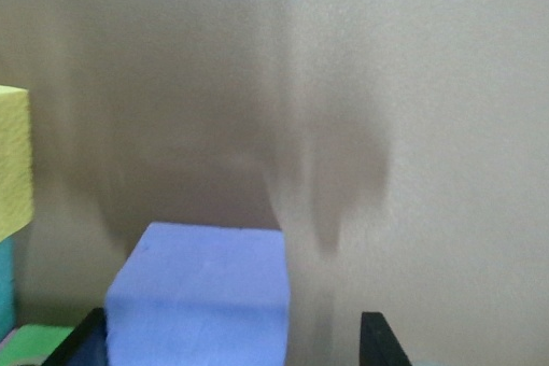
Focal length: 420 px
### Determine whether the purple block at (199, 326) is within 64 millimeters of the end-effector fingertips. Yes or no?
Yes.

